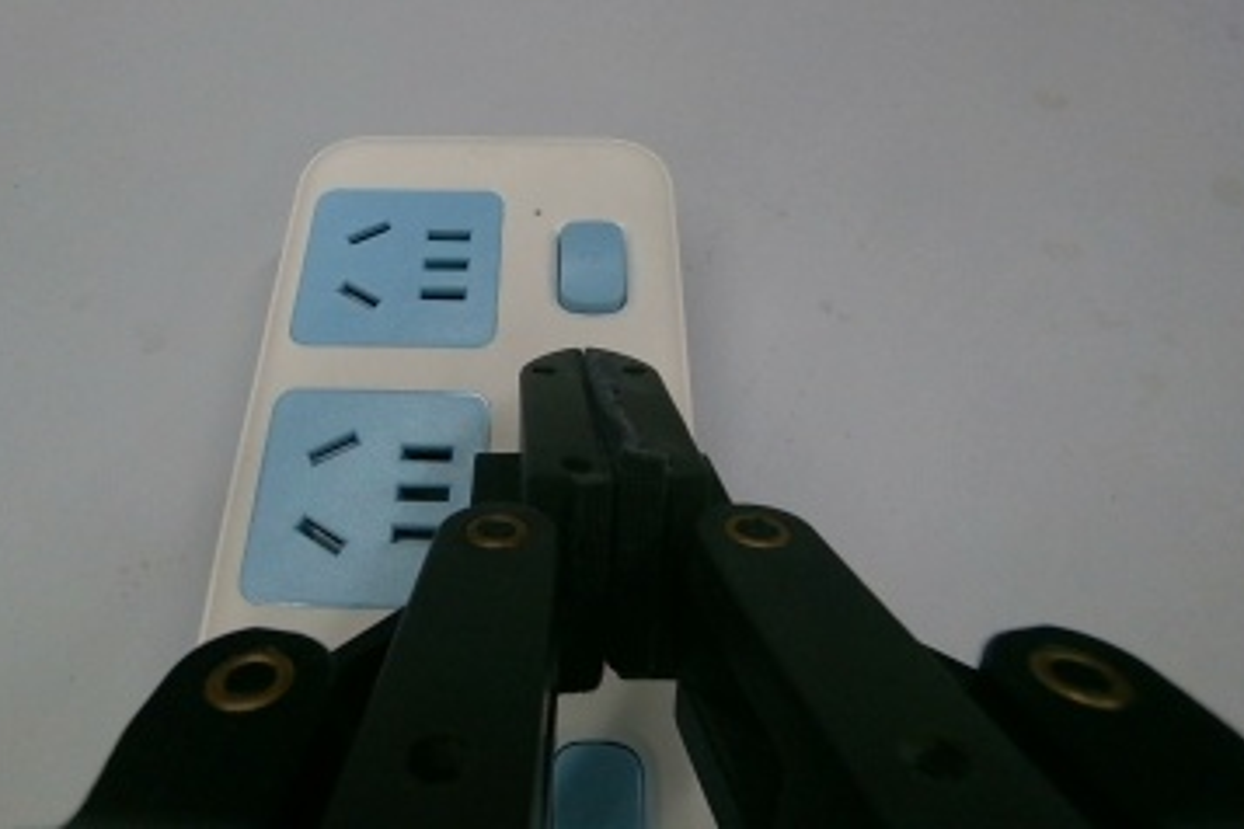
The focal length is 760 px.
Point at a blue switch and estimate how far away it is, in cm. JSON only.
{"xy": [590, 266], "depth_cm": 13.1}
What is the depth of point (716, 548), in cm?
7.2
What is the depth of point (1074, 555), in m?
0.134
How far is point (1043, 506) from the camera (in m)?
0.138
